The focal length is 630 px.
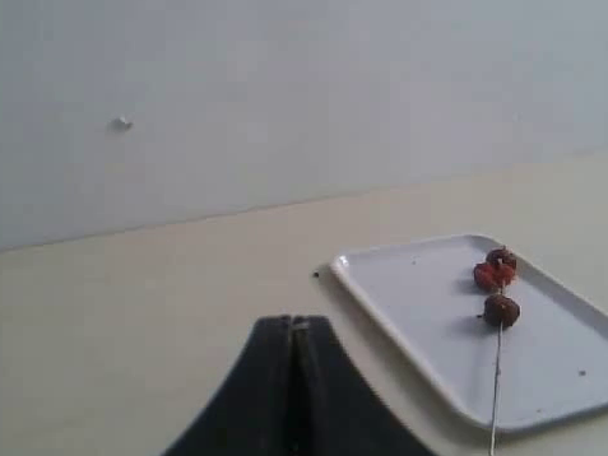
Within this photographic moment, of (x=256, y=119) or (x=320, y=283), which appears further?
(x=256, y=119)

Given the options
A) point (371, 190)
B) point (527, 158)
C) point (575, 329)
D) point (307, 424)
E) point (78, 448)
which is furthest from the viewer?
point (527, 158)

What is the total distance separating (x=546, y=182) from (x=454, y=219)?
0.19m

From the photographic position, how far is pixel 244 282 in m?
0.60

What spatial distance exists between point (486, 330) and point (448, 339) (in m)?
0.04

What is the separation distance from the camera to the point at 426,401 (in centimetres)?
45.5

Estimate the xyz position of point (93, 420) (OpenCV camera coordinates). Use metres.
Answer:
(-0.142, 0.130, 0.429)

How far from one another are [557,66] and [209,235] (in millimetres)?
538

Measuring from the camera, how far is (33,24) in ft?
1.85

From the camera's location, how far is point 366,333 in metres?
0.53

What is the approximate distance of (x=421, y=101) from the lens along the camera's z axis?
79.2 centimetres

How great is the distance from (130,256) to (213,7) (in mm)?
268

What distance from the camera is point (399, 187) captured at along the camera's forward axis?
831 millimetres

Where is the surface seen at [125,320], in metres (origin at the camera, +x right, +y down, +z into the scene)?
(-0.152, 0.078, 0.536)

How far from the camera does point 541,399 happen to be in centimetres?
46.1

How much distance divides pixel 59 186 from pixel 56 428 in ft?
0.96

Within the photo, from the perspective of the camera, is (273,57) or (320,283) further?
(273,57)

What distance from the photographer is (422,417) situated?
44.2 cm

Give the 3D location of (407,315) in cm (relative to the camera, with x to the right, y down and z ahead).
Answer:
(8.9, 7.5, 55.3)

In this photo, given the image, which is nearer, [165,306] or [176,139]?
[165,306]

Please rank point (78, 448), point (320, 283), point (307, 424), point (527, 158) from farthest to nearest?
1. point (527, 158)
2. point (320, 283)
3. point (78, 448)
4. point (307, 424)

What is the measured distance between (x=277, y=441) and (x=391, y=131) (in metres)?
0.74

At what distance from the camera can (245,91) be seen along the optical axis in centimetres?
68.0
